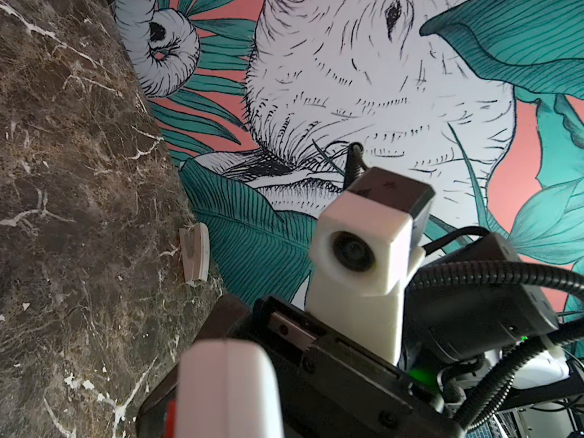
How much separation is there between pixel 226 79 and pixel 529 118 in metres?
0.55

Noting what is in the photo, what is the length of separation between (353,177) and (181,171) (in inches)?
26.65

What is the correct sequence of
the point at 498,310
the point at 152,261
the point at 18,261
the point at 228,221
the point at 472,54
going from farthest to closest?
the point at 228,221 > the point at 472,54 > the point at 152,261 > the point at 18,261 > the point at 498,310

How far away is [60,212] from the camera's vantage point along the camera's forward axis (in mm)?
390

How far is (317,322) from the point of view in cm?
21.2

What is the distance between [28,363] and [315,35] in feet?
2.29

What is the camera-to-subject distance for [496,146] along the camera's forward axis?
0.76m

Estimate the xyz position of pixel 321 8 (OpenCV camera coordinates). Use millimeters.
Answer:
(46, -368, 750)

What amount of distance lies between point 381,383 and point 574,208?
2.420 feet

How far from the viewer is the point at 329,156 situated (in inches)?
31.22

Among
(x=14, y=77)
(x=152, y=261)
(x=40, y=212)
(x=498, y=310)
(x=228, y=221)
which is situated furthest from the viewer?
(x=228, y=221)

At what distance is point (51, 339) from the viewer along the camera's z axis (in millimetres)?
321

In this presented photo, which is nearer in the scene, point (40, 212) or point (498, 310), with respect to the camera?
point (498, 310)

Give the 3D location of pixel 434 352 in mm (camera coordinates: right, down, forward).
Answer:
(81, 74, 244)

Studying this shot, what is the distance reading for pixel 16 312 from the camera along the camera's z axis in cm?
29.6

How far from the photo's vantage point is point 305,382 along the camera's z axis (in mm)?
200

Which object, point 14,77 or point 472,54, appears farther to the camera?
point 472,54

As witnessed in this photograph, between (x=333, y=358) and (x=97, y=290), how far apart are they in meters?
0.33

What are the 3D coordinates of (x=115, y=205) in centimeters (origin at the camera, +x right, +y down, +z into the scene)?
(-25.1, -1.9, 49.9)

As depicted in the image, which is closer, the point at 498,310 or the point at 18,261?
the point at 498,310

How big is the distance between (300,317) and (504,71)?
27.09 inches

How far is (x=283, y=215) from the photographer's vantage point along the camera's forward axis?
821 mm

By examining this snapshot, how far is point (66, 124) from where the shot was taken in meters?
0.45
